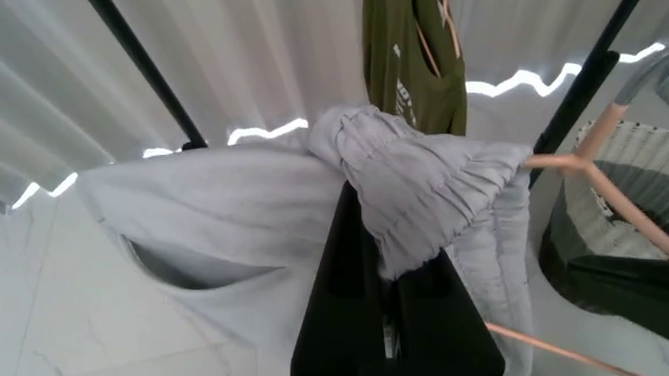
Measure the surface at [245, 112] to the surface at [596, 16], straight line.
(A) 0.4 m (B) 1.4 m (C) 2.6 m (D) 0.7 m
(B)
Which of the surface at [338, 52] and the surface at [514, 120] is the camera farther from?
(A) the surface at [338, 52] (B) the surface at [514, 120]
(B)
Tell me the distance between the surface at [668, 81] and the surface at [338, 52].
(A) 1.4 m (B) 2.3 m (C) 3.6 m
(A)
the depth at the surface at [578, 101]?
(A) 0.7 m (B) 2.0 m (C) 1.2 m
(A)
